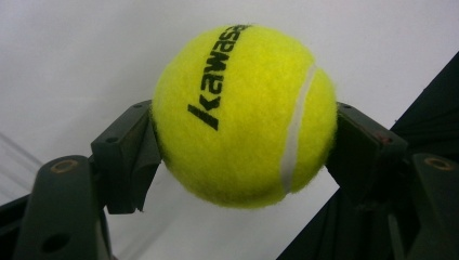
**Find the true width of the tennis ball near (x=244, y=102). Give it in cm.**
6.9

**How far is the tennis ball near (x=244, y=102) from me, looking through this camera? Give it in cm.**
7.0

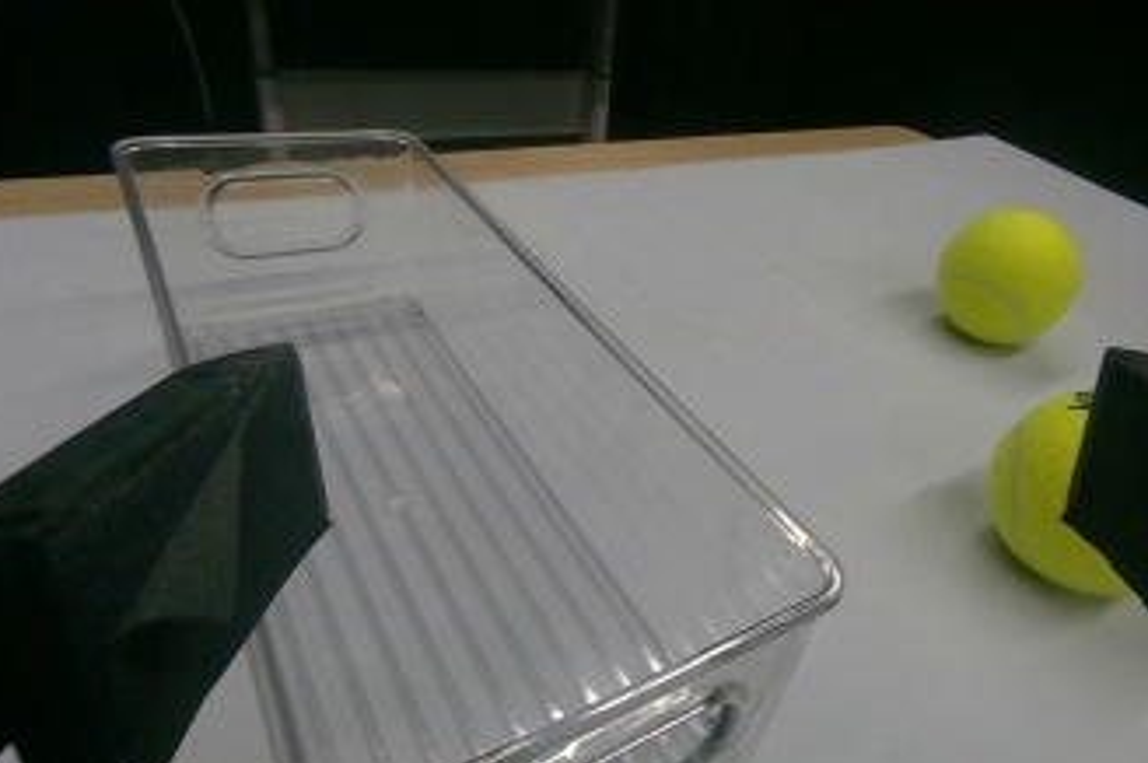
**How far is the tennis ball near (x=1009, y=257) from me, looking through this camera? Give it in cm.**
34.9

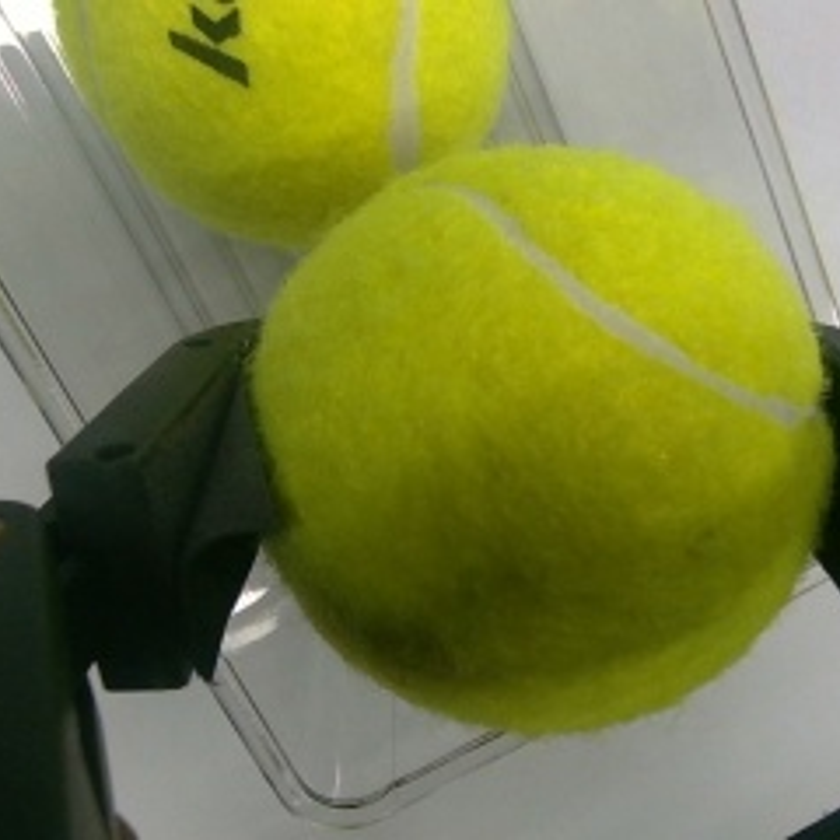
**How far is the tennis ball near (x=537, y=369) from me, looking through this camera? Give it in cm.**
7.0

